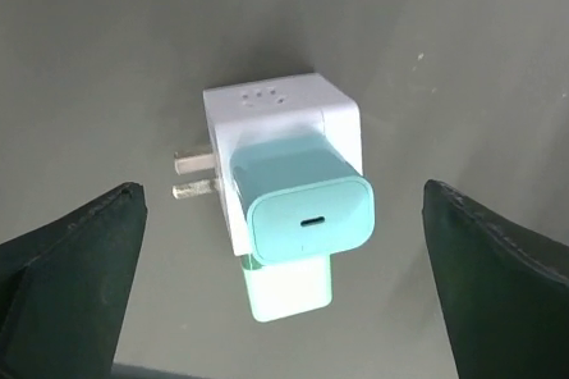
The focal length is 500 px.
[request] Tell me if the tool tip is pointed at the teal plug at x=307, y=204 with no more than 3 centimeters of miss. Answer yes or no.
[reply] yes
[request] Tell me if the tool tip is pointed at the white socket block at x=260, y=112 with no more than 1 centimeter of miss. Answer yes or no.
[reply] no
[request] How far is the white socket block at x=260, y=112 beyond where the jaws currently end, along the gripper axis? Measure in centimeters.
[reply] approximately 5.1 centimeters
